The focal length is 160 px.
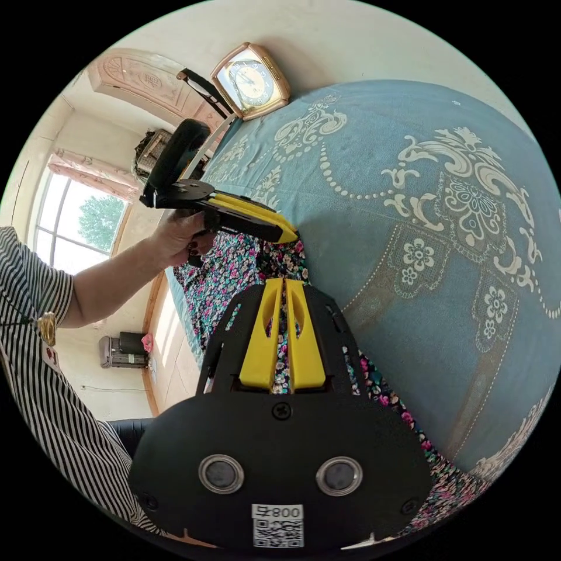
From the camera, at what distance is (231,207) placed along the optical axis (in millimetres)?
160

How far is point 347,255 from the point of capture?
19.0 centimetres

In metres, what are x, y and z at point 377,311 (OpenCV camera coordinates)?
(0.100, 0.028, 0.157)

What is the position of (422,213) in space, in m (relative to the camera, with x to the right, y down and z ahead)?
(0.164, -0.084, 0.141)

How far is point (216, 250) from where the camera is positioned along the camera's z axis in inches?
13.47

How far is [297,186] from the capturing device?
10.52 inches

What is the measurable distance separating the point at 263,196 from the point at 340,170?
168 mm

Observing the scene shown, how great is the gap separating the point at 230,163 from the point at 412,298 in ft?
2.20

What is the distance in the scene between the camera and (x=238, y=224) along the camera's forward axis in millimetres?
158

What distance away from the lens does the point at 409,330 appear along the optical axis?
0.432 feet

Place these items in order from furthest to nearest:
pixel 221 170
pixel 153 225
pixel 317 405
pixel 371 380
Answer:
pixel 153 225 → pixel 221 170 → pixel 371 380 → pixel 317 405

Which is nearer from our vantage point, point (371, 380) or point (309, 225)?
point (371, 380)

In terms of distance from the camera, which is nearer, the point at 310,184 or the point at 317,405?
the point at 317,405

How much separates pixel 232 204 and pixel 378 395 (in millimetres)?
248

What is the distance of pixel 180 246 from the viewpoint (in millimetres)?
173

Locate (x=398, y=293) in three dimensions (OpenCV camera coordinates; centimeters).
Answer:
(12.1, 0.8, 14.7)

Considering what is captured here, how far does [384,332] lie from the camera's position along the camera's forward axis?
0.481 feet

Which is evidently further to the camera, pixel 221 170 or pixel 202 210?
pixel 221 170

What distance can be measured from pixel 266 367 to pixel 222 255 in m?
0.30

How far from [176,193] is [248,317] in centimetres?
15.6

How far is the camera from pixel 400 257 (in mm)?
152

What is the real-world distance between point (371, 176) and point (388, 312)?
19.0cm

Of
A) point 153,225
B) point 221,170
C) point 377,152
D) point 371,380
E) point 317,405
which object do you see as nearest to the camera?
point 317,405
